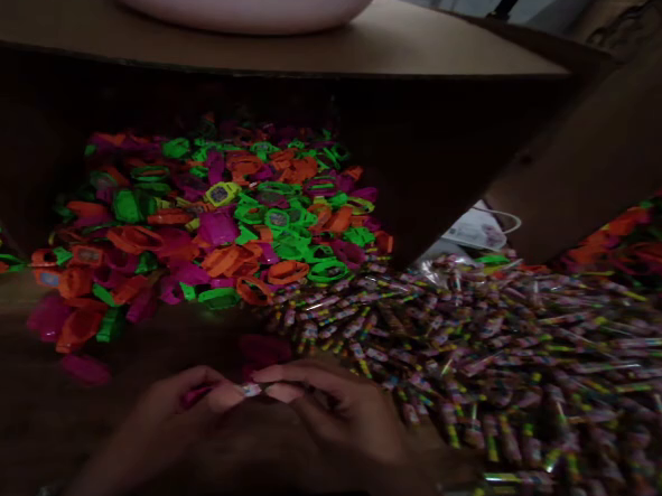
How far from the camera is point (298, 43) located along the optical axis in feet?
1.185

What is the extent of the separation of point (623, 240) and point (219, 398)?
72.7cm

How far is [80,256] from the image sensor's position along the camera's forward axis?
39.8cm

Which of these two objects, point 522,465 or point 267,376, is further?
point 522,465

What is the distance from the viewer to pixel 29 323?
0.328 meters

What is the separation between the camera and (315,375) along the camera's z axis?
0.833 ft

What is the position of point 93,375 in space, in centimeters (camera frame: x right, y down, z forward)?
(-24.9, 18.3, 31.5)

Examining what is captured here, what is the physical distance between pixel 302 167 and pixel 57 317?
487mm

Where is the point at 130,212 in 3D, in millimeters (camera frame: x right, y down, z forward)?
(-270, -67, 431)

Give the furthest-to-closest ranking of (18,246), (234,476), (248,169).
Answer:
(248,169), (18,246), (234,476)

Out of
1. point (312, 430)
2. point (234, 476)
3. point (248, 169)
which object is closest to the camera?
point (312, 430)

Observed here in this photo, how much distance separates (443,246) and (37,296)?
66.7 centimetres

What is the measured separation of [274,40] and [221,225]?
25.3 centimetres

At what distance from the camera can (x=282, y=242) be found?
0.481 meters

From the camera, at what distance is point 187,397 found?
0.237m

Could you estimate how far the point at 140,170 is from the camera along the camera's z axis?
49.0 cm

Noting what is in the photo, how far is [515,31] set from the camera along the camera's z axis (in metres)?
0.439

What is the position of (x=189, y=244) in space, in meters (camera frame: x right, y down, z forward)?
(-0.186, -0.008, 0.440)

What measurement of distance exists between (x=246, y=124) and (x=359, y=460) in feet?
2.483

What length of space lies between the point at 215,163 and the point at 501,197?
67.8 centimetres

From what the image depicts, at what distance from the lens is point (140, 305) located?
0.393 m

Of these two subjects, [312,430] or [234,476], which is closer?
[312,430]
